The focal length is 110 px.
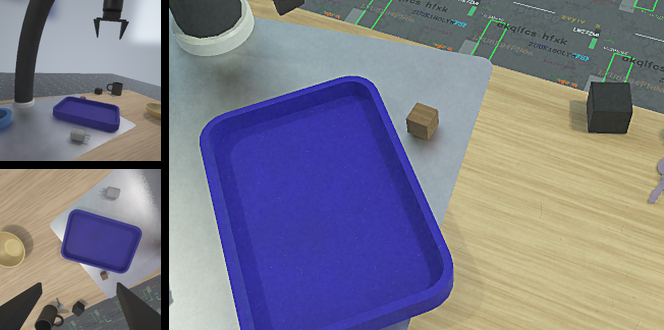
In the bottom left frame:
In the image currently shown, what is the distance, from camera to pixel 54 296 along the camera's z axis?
0.494 m

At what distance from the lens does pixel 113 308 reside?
123.3 cm

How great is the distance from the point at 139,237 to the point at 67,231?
250 millimetres

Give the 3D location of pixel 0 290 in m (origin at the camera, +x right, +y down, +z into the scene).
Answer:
(-0.339, 0.173, 0.510)

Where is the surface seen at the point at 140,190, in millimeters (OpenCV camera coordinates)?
(200, -196, 367)

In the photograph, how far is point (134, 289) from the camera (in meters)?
1.158

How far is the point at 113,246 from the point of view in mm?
417

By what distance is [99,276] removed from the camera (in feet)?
1.489

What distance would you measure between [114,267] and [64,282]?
0.702 ft

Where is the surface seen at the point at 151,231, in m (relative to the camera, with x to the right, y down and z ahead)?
(0.257, -0.066, 0.394)

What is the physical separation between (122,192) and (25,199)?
0.334 meters

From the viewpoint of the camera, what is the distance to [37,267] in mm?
468

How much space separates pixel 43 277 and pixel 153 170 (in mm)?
547

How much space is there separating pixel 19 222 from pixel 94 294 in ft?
1.329

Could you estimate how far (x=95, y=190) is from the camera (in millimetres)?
381

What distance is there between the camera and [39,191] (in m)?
0.399

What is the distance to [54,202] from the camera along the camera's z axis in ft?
1.322
